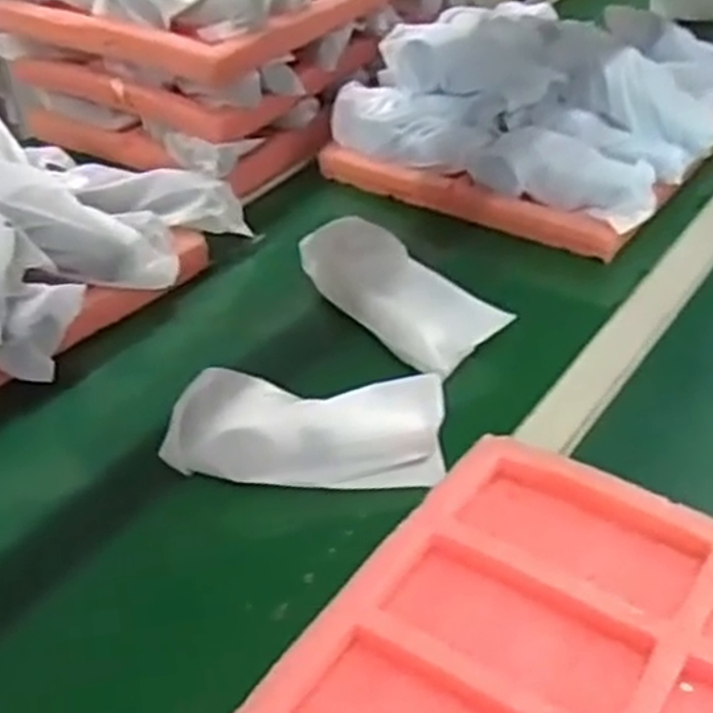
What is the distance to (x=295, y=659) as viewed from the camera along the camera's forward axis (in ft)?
1.543

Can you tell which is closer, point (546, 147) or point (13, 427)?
point (13, 427)

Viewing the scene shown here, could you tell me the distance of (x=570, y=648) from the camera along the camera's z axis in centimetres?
48.6

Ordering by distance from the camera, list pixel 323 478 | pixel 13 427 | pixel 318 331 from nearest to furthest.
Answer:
pixel 323 478 → pixel 13 427 → pixel 318 331

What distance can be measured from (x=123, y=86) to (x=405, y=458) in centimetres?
57.3

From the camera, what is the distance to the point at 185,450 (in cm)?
61.9

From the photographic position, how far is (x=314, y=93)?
0.997 meters

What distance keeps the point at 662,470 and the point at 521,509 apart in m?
0.588

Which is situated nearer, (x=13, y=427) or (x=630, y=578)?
(x=630, y=578)

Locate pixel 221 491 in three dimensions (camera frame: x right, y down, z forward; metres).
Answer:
(-0.095, 0.095, 0.622)

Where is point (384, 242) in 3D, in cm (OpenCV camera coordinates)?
(2.3, -9.5, 77.4)

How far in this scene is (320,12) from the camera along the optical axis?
3.237ft

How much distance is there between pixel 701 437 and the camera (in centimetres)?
108.2

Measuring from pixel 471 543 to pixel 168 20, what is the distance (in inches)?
25.51

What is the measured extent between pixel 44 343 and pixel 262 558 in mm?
279

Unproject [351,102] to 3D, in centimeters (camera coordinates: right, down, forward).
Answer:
(-0.7, -26.9, 98.6)

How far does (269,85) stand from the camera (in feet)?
3.129

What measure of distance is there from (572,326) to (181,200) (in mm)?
400

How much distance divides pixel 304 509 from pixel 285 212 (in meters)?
0.446

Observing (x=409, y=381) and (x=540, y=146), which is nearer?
(x=409, y=381)

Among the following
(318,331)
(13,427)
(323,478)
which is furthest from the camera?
(318,331)

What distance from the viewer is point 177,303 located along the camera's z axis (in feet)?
2.727

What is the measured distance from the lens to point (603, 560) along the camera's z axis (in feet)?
1.845
